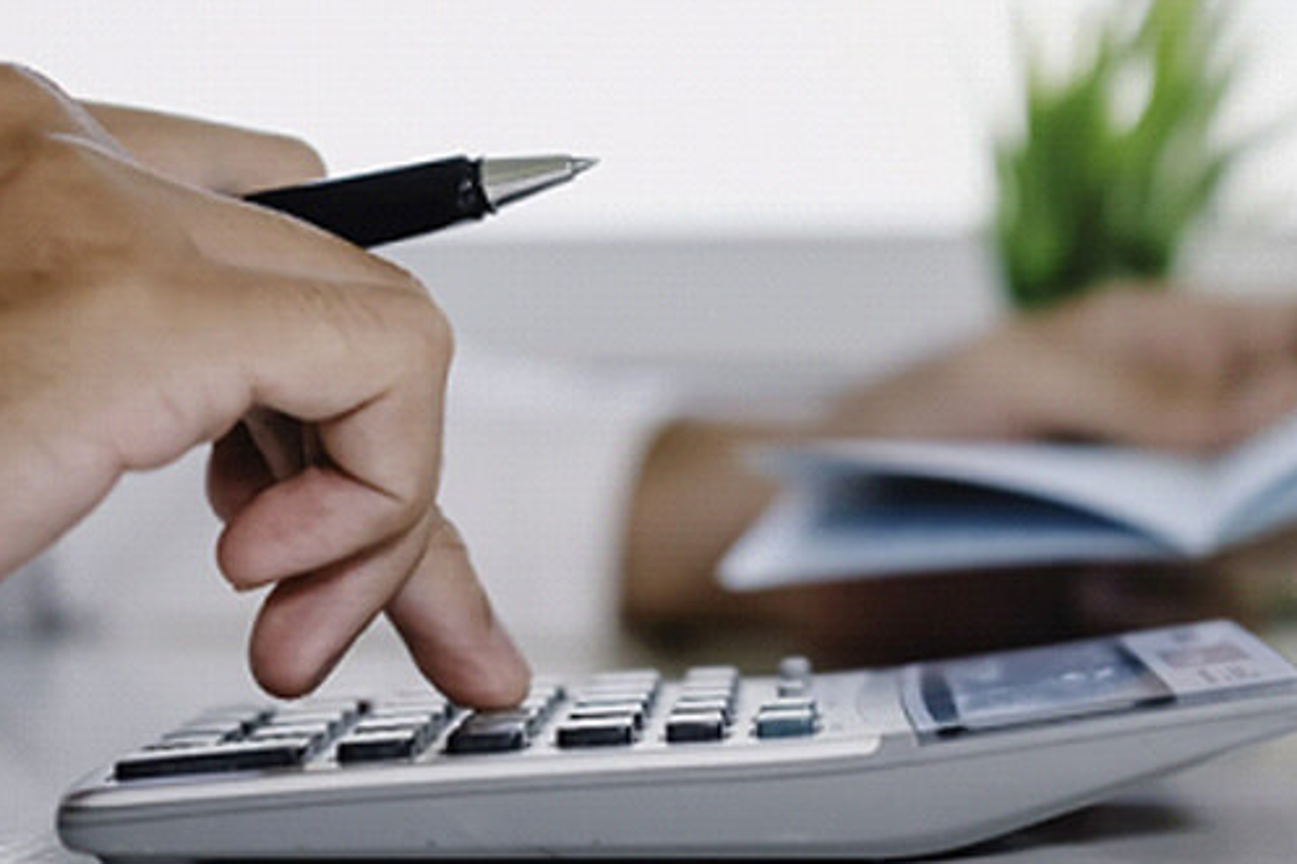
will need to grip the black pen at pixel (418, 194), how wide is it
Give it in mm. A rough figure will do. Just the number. 10
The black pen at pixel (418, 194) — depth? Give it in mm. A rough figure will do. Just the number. 427
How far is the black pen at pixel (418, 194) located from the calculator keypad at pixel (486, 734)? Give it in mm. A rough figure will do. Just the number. 81
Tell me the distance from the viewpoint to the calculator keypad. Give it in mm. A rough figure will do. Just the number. 420
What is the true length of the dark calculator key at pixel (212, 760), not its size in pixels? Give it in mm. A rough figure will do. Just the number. 28
